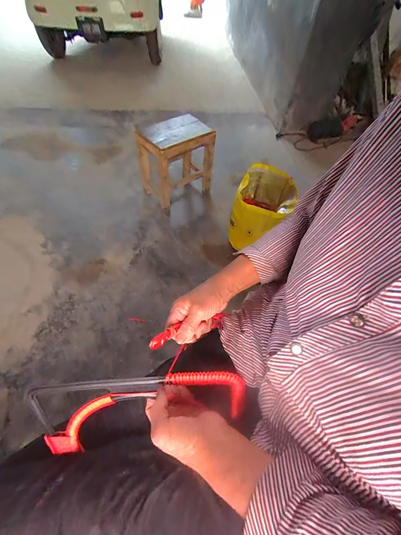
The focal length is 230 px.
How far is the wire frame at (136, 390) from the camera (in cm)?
35.9
